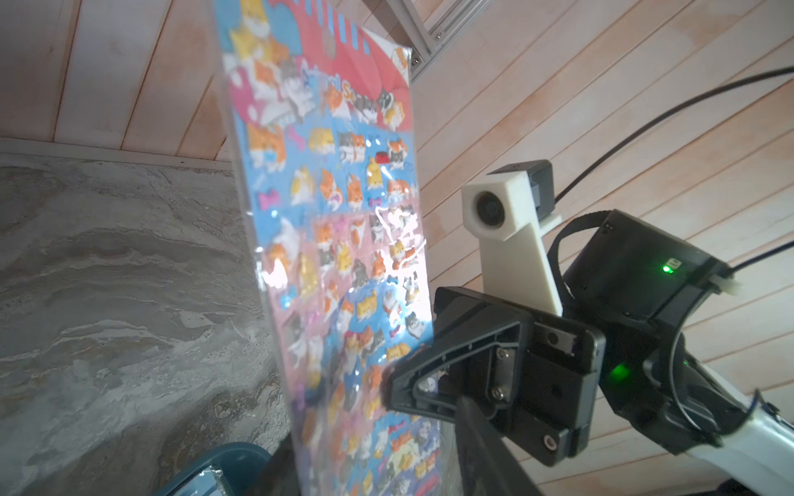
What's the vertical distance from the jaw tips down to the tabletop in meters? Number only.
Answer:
0.276
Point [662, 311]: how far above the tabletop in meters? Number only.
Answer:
0.376
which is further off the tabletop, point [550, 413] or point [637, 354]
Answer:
point [637, 354]
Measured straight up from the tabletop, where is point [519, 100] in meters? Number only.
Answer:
0.455
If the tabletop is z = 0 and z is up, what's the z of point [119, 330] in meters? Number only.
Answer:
0.000
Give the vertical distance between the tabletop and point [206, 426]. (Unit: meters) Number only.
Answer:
0.000
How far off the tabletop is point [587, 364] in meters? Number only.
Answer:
0.329
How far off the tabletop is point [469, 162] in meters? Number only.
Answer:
0.314
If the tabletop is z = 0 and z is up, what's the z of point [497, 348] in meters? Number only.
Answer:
0.298
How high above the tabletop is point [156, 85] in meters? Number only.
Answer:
0.094
